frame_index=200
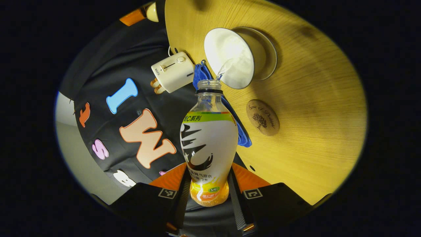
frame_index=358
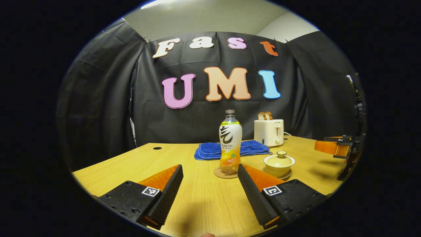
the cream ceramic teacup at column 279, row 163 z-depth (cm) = 19.5
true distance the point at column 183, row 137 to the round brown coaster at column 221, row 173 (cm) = 53.5
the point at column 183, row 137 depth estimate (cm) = 75.1
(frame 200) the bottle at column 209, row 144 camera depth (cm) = 8.0
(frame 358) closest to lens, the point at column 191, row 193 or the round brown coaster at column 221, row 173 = point at column 191, row 193
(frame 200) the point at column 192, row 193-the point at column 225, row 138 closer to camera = point at column 225, row 138
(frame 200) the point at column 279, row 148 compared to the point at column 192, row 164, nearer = point at column 192, row 164
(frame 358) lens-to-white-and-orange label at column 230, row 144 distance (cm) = 24.9
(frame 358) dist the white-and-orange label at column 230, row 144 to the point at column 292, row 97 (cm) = 89.4
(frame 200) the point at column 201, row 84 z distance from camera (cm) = 9.4
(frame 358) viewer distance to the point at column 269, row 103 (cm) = 77.8
